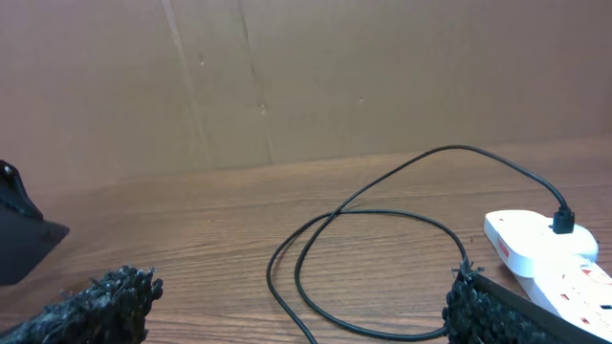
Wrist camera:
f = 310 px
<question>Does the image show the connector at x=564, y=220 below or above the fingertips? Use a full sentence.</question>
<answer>The connector at x=564, y=220 appears above the fingertips in the image.</answer>
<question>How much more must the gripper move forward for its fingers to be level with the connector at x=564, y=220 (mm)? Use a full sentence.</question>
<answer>Measured along the approach axis, the fingertips are short of the connector at x=564, y=220 by 153 millimeters.</answer>
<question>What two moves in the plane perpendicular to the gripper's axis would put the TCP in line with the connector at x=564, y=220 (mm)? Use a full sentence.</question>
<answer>The in-plane displacement from the gripper axis to the connector at x=564, y=220 amounts to 224 millimeters right and 77 millimeters down.</answer>
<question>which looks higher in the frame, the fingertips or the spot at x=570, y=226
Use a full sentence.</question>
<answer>The spot at x=570, y=226 is higher in the frame.</answer>
